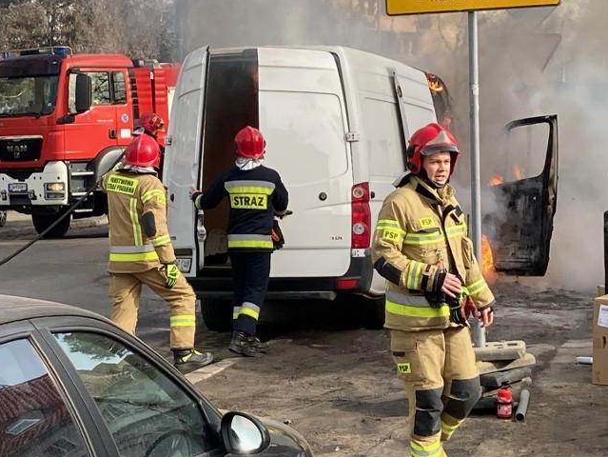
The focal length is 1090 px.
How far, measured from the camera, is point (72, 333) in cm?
282

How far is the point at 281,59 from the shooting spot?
29.2 ft

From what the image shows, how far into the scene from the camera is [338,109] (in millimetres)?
8809

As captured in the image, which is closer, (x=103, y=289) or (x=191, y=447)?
(x=191, y=447)

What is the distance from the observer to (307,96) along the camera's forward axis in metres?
8.85

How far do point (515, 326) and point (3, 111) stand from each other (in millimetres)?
11839

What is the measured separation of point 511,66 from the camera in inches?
700

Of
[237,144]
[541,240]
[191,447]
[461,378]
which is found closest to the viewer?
[191,447]

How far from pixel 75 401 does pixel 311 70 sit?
6.46 m

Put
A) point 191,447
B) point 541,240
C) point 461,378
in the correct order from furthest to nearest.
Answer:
point 541,240 → point 461,378 → point 191,447

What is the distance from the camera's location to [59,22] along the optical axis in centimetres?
3726

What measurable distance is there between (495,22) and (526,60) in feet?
3.19

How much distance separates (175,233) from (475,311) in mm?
4002

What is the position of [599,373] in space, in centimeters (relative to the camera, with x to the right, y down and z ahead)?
(193, 94, 707)

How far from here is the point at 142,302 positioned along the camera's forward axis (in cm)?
1165

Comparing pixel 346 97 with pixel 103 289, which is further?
pixel 103 289

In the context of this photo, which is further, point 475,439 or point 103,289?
point 103,289

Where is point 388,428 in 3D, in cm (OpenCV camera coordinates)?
(49, 116, 635)

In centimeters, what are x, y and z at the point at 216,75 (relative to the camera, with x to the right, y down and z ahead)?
(-75, -131, 937)

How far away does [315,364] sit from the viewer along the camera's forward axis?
8.26m

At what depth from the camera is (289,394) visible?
7273 millimetres

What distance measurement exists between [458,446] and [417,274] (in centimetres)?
139

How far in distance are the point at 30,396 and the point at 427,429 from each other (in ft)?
9.26
